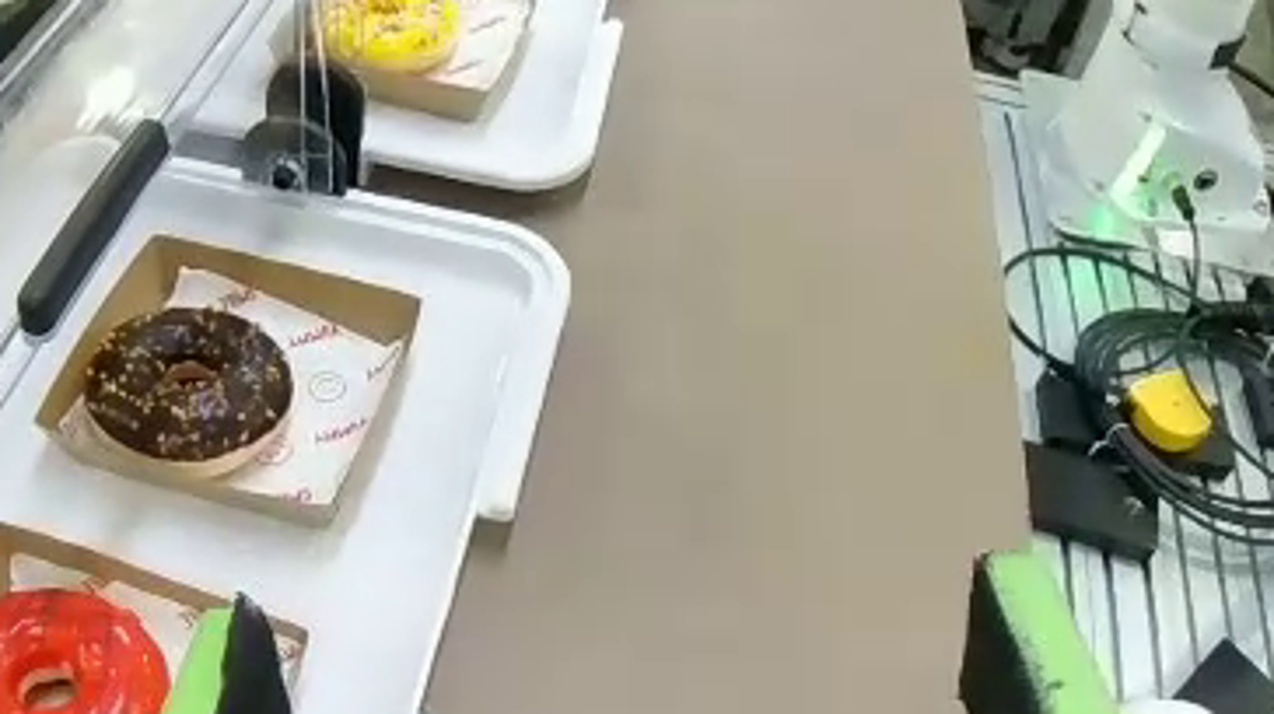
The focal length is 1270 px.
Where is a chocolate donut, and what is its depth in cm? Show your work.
Pixel: (190, 386)
Edge pixels: (96, 354), (285, 417)
Apparent size = sqrt((285 - 96)^2 + (417 - 354)^2) = 199 px
Real size: about 9.0 cm
Depth = focal length * real size / apparent size = 1270 * 9.0 / 199 = 57.4 cm
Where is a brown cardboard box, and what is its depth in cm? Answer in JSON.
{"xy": [369, 309], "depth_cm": 60.1}
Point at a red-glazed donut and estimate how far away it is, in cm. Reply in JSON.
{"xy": [50, 687], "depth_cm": 43.5}
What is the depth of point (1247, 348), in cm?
86.6
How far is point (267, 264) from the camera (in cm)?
60.1
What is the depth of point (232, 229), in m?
0.641
